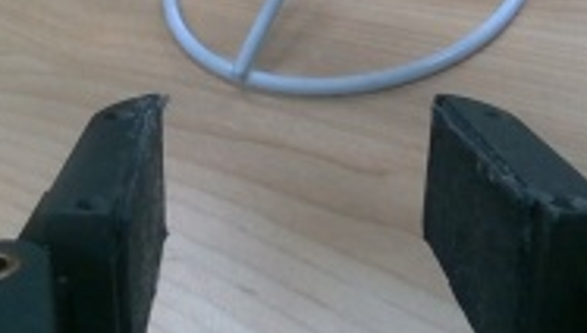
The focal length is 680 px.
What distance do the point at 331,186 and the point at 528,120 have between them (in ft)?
0.194

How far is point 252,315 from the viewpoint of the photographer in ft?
0.576

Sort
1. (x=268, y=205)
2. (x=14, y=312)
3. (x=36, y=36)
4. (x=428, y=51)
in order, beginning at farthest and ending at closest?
1. (x=36, y=36)
2. (x=428, y=51)
3. (x=268, y=205)
4. (x=14, y=312)

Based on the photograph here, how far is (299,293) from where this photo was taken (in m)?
0.177

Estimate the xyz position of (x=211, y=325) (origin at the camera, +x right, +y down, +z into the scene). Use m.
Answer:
(-0.021, 0.040, 0.176)

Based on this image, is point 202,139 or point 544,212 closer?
point 544,212

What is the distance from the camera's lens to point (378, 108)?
21.0 cm

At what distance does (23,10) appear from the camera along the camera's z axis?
0.273 metres

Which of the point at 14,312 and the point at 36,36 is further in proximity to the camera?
the point at 36,36

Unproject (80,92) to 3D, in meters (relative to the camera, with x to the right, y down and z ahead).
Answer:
(-0.076, -0.026, 0.237)

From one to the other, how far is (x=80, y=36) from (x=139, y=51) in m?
0.030

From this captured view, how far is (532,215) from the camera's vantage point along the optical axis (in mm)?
75

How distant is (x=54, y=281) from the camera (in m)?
0.070

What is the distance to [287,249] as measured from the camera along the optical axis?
185mm

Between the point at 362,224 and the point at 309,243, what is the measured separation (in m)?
0.015

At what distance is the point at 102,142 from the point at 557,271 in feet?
0.183

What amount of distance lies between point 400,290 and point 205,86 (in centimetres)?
9.7

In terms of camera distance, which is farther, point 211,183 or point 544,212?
point 211,183

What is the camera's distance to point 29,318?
0.198 feet

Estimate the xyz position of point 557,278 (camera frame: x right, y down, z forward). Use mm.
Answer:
(28, 12, 76)

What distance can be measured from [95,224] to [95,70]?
0.184 metres

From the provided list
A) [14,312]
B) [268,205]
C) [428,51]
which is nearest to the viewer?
[14,312]

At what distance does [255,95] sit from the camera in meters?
0.222
